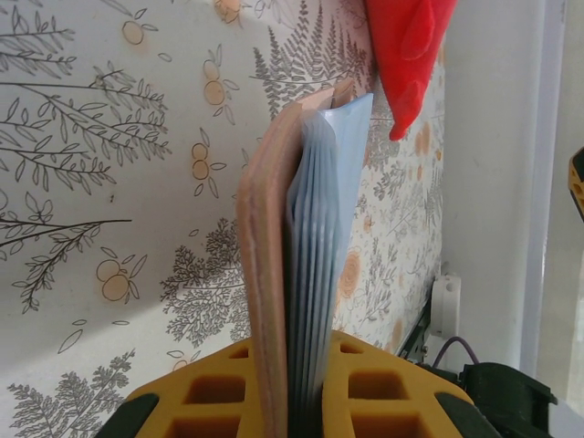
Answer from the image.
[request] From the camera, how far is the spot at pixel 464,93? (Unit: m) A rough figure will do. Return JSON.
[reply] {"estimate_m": 0.66}
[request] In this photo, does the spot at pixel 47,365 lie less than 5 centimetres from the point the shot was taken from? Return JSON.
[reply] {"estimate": false}
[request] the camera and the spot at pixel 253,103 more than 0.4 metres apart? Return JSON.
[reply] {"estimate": false}
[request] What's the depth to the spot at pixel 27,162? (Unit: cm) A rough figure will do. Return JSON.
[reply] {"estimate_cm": 11}
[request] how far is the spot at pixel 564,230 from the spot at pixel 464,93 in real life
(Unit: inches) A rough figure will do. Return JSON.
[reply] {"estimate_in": 12}
